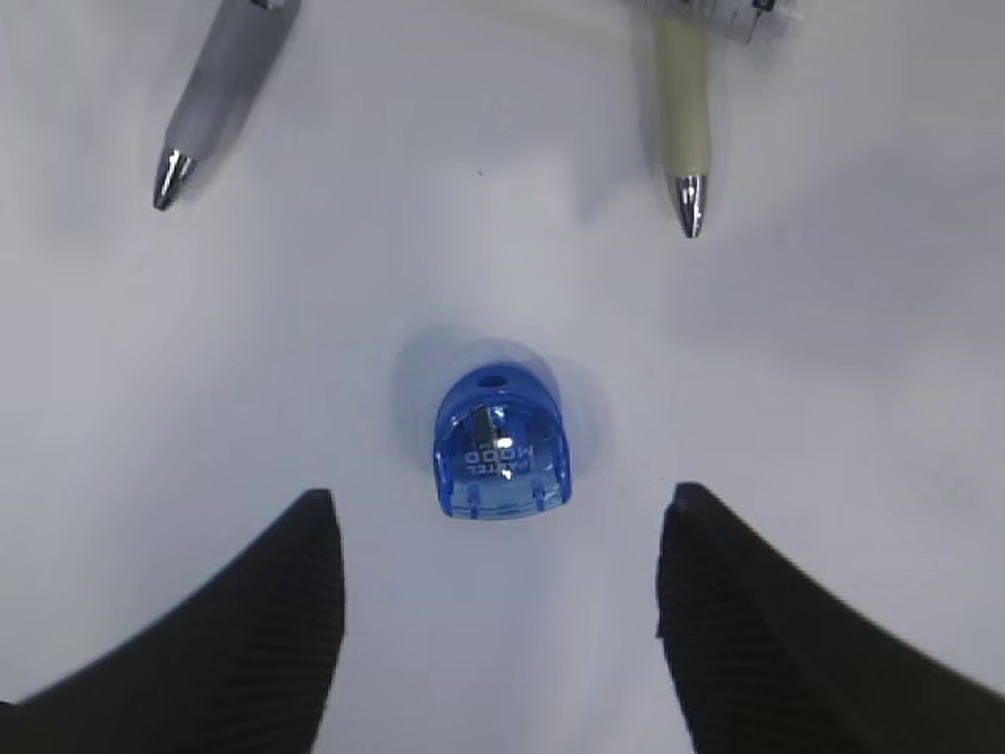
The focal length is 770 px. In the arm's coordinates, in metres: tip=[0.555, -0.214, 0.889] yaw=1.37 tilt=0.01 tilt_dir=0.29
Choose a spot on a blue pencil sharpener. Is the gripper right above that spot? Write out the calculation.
Blue pencil sharpener: pixel (500, 448)
Where the gripper would land: (488, 296)
Offset right in the image ≈ 0.003 m
Offset up in the image ≈ -0.033 m
Image right, in the arm's axes = (cos(yaw), sin(yaw)) = (cos(1.37), sin(1.37)) = (0.199, 0.980)
Image up, in the arm's axes = (-sin(yaw), cos(yaw)) = (-0.980, 0.199)
Move = offset right × image right + offset up × image up = 0.003 × (0.199, 0.980) + (-0.033) × (-0.980, 0.199) = (0.033, -0.004) m
Target = tip + move = (0.555, -0.214) + (0.033, -0.004) = (0.588, -0.218) m
Length of the move = √(0.033² + (-0.004)²) = 0.033 m
Lined up (within 0.02 m)? 0.033 ≥ 0.02, so no
